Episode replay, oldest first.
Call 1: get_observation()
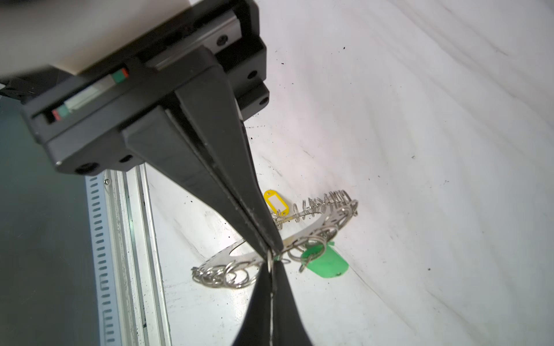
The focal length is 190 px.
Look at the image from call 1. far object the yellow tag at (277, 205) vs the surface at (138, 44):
The yellow tag at (277, 205)
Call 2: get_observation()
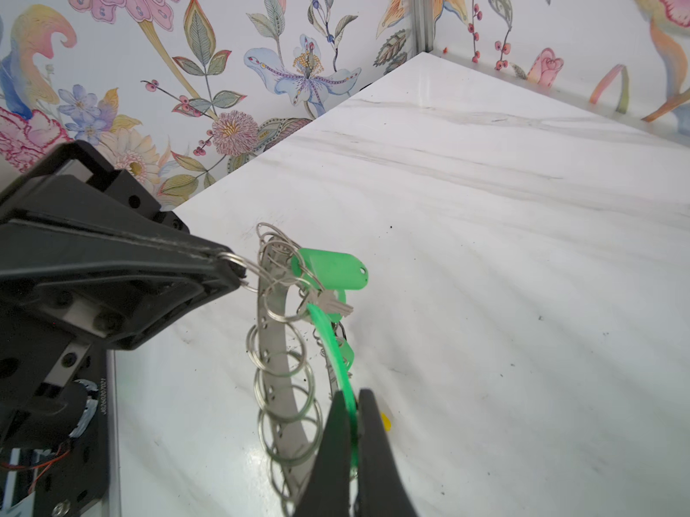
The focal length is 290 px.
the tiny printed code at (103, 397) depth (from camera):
13.6 inches
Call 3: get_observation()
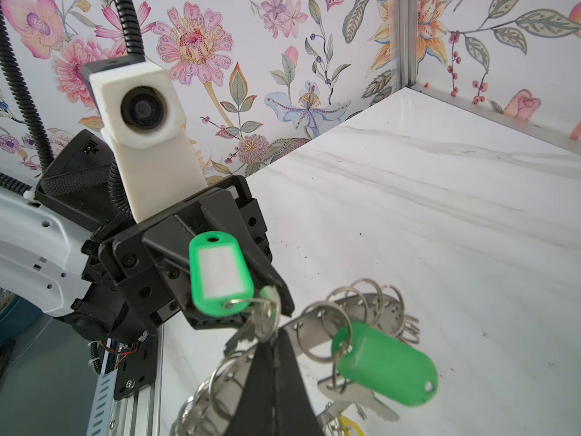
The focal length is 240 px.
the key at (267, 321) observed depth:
3.6 inches
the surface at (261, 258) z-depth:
4.5 inches
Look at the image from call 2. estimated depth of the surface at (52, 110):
16.6 inches
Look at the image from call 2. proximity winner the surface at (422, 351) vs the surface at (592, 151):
The surface at (422, 351)
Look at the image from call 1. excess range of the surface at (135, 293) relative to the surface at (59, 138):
10.1 inches
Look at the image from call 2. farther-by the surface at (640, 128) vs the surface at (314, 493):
12.2 inches
